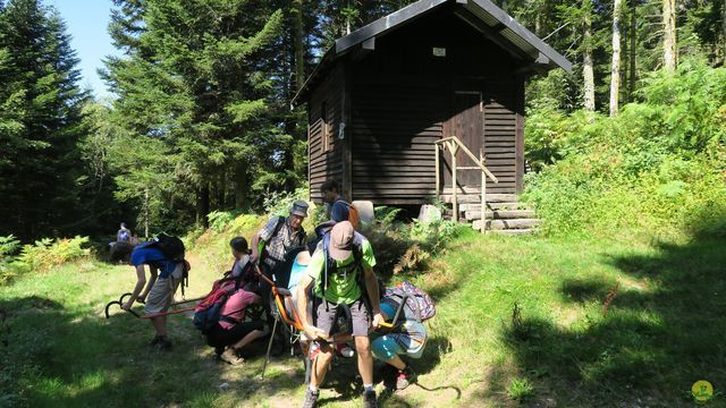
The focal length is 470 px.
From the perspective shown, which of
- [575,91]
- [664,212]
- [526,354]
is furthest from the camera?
[575,91]

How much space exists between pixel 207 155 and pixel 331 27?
1076 centimetres

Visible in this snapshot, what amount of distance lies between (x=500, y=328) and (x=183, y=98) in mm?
15835

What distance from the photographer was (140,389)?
4.99 m

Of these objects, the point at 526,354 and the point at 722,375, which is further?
the point at 526,354

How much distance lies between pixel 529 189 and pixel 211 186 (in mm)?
15347

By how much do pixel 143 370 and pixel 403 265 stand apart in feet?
13.2

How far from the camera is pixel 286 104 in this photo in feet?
68.8

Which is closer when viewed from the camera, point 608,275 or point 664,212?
point 608,275

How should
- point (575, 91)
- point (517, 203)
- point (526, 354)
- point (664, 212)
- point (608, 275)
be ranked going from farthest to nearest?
1. point (575, 91)
2. point (517, 203)
3. point (664, 212)
4. point (608, 275)
5. point (526, 354)

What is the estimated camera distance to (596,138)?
12.5 metres

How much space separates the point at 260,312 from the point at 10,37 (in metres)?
21.2

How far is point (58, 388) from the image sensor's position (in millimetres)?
4785

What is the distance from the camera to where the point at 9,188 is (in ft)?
60.2

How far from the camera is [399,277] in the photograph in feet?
25.4

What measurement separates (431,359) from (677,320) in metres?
2.53

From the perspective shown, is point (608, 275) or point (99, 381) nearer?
point (99, 381)

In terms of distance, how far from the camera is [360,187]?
11680 mm

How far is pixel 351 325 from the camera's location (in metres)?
4.21

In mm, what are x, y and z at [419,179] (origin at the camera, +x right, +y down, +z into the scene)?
(1436, -624, 12008)

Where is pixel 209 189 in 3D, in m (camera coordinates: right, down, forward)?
(-7.50, -0.69, 22.91)

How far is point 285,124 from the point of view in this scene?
21203 millimetres

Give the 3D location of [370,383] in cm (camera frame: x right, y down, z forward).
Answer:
(7, 163, 425)
